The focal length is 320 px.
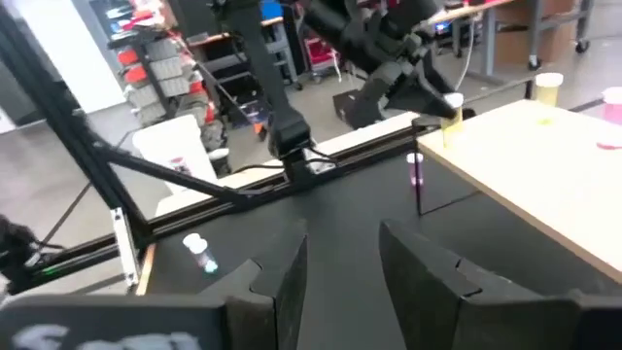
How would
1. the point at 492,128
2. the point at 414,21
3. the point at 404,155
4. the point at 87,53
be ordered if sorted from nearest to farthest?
the point at 414,21
the point at 492,128
the point at 404,155
the point at 87,53

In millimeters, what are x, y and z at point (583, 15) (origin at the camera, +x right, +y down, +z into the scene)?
(2573, -1533, 2955)

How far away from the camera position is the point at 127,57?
222.7 centimetres

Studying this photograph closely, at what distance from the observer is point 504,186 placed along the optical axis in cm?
33.7

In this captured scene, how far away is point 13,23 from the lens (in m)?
0.460

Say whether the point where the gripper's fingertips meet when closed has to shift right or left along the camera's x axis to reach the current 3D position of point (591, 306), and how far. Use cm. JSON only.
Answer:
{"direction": "right", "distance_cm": 2.0}

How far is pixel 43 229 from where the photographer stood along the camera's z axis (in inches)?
101.36

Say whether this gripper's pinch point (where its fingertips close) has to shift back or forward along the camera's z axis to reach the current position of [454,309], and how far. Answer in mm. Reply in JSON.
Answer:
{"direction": "back", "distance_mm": 50}

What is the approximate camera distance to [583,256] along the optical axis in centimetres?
25.4

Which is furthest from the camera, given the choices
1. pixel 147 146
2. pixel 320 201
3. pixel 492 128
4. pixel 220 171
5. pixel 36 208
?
pixel 36 208

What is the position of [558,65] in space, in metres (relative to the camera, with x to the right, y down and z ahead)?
(2.380, -1.074, 3.005)

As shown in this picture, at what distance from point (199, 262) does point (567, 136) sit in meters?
0.568

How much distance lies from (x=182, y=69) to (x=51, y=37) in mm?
3378

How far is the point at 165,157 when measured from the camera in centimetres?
222.3

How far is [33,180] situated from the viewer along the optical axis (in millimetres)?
3553

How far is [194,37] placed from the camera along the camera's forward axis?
3604mm

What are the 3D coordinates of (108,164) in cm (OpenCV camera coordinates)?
(-37.5, -2.2, 57.2)

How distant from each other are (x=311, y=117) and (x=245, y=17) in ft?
9.192

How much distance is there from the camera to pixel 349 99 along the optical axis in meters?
3.006

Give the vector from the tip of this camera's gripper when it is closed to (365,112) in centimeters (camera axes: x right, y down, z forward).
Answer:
(4.5, -8.6, 21.9)

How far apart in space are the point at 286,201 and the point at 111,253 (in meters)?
0.376

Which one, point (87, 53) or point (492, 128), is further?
point (87, 53)

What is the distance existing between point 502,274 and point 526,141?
0.175 metres

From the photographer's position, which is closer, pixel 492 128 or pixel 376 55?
pixel 376 55

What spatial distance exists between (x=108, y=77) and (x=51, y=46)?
73.9cm

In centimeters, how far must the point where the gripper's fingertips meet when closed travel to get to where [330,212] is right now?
50.0

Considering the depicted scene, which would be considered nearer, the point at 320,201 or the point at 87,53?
the point at 320,201
